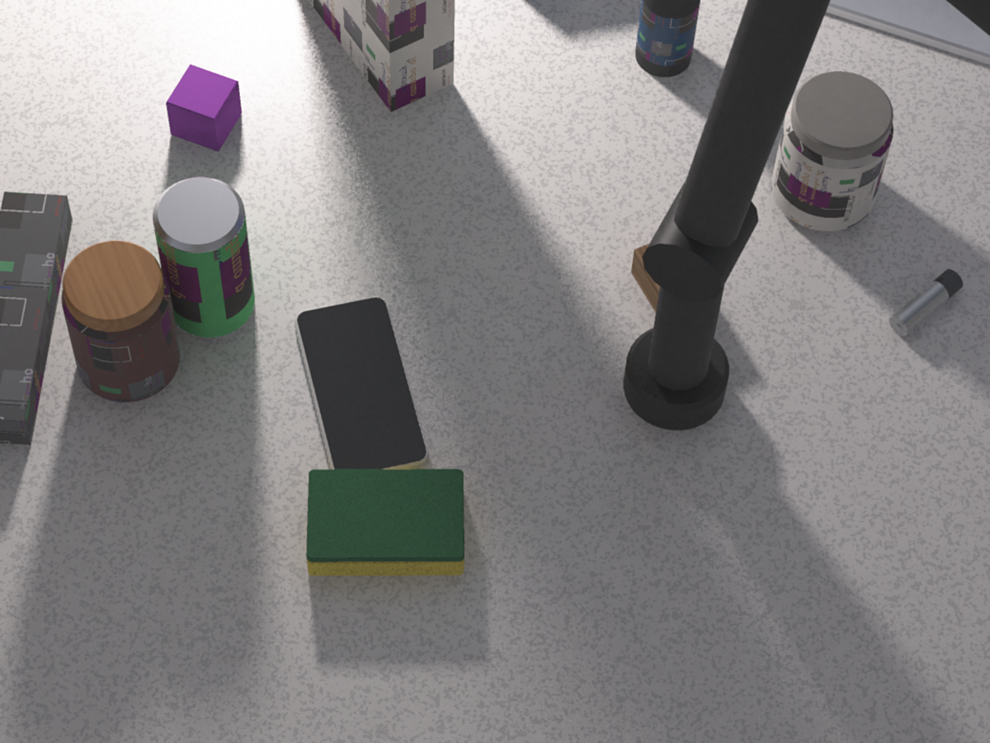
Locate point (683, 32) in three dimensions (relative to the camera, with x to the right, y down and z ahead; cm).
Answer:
(15.0, -27.0, 183.5)

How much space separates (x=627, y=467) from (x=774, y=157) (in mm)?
312

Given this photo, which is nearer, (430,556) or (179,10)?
(430,556)

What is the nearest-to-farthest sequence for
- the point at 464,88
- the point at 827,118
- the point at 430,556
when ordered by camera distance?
the point at 430,556
the point at 827,118
the point at 464,88

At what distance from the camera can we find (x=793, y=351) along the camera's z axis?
1.75 m

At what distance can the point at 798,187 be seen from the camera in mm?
1766

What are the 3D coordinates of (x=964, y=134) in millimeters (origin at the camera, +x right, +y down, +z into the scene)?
(378, -191, 1857)

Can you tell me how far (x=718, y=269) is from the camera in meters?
1.52

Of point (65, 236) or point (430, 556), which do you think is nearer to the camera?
point (430, 556)

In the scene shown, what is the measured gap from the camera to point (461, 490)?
1.64m

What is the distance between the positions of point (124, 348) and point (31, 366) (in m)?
0.09

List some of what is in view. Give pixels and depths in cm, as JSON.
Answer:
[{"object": "jar", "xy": [832, 151], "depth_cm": 171.6}, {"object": "sponge", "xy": [385, 522], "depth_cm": 162.7}]

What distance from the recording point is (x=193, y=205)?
165.1 cm

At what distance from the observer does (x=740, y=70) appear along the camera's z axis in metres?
1.37

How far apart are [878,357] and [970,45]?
31.2 centimetres

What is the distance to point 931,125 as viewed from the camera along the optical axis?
6.105ft

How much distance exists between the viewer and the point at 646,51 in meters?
1.86

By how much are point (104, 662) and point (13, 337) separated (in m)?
0.26
